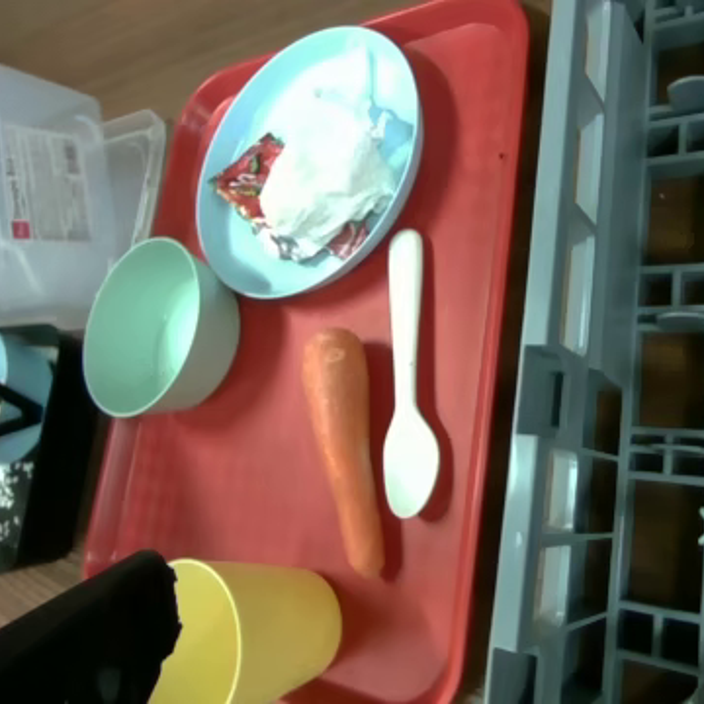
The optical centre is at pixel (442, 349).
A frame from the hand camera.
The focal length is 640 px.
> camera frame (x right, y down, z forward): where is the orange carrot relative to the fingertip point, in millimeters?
(-54, -20, 238)
